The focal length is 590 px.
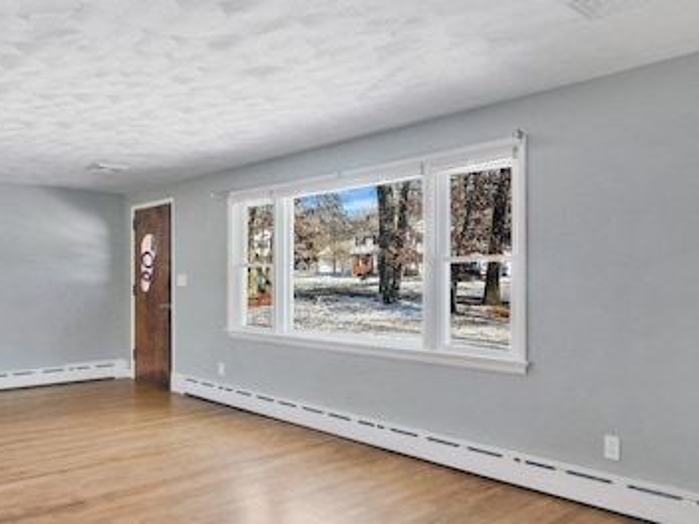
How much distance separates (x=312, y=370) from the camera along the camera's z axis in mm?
4880

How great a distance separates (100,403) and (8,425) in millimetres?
989

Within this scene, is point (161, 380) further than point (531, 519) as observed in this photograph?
Yes

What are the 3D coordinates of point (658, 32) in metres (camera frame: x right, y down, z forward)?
(1.36, -1.02, 2.84)

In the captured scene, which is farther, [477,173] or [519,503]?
[477,173]

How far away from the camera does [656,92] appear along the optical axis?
320 centimetres

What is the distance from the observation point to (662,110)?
10.4 feet

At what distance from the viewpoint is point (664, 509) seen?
3.10 m

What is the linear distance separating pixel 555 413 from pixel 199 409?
328 cm

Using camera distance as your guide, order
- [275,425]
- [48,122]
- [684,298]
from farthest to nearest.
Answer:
[275,425], [48,122], [684,298]

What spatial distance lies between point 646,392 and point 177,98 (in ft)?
9.96

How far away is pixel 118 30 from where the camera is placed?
8.35 feet

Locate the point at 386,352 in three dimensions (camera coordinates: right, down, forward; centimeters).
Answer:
(25, 66, 432)

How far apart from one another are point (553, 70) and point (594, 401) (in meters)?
1.79

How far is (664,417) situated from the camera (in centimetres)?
312

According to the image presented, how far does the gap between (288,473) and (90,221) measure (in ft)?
15.1

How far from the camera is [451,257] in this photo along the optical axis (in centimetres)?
401

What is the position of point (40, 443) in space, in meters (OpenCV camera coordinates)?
(-2.34, 1.37, 4.20)

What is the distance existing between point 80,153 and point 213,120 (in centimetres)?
163

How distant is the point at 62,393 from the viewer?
19.7 ft

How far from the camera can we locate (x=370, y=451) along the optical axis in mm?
4236

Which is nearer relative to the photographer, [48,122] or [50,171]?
[48,122]

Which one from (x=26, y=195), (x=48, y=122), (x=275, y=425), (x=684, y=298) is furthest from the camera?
(x=26, y=195)
